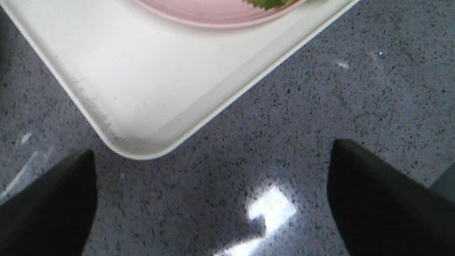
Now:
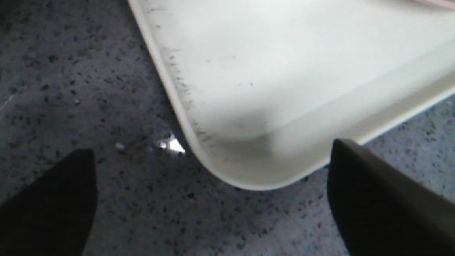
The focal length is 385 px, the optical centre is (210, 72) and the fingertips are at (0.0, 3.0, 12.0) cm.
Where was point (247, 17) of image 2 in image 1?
[134, 69]
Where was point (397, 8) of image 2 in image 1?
[229, 35]
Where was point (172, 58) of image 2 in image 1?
[93, 103]
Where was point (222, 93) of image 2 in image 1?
[128, 114]
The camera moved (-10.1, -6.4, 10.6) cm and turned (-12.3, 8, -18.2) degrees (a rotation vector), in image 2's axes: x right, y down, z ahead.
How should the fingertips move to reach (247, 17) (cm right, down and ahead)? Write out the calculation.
Match in image 1: (134, 69)
Lens distortion: small
Without the rotation = (134, 69) rotated by (12.3, -8, 18.2) degrees = (92, -50)
Shift in x = 92 − 247 = -155 px
Pixels from centre = 92 − 210 = -118 px
Depth = (focal length × move right − pixels from centre × move ahead) / shift = (385 × (-10.1) − (-118) × 10.6) / (-155) = (-3888.5 − (-1250.8)) / (-155) = -2637.7 / (-155) = 17.0 cm
Right of the camera = (x − centre x) × depth / focal length = (247 − 210) × 17.0 / 385 = 1.6 cm
Down from the camera = (y − centre y) × depth / focal length = (17 − 72) × 17.0 / 385 = -2.4 cm
From the fingertips = (right, down, depth) − fingertips = (1.6, -2.4, 17.0) − (0.0, 3.0, 12.0) = (1.6, -5.4, 5.0) cm
Would the fingertips close on that exact spot? no
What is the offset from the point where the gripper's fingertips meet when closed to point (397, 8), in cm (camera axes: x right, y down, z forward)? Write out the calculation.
Match in image 1: (229, 35)
Lens distortion: small
Without the rotation = (229, 35) rotated by (12.3, -8, 18.2) degrees = (200, -51)
Shift in x = 200 − 397 = -197 px
Pixels from centre = 200 − 210 = -10 px
Depth = (focal length × move right − pixels from centre × move ahead) / shift = (385 × (-10.1) − (-10) × 10.6) / (-197) = (-3888.5 − (-106)) / (-197) = -3782.5 / (-197) = 19.2 cm
Right of the camera = (x − centre x) × depth / focal length = (397 − 210) × 19.2 / 385 = 9.3 cm
Down from the camera = (y − centre y) × depth / focal length = (8 − 72) × 19.2 / 385 = -3.2 cm
From the fingertips = (right, down, depth) − fingertips = (9.3, -3.2, 19.2) − (0.0, 3.0, 12.0) = (9.3, -6.2, 7.2) cm
Would the fingertips close on that exact spot? no
